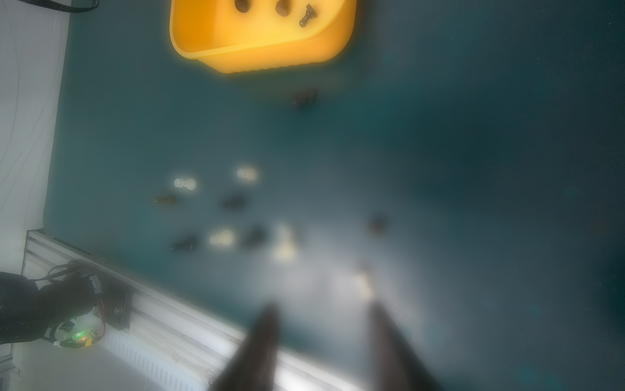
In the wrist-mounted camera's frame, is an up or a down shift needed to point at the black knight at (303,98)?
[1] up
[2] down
1
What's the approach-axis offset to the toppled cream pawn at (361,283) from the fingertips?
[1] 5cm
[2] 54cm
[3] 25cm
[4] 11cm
4
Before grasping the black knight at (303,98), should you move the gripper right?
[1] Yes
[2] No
2
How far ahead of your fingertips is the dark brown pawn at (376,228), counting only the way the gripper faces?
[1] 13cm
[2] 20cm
1
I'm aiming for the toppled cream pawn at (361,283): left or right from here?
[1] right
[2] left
1
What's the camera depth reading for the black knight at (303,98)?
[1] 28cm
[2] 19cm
1
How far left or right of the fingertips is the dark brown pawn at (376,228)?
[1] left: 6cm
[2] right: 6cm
2
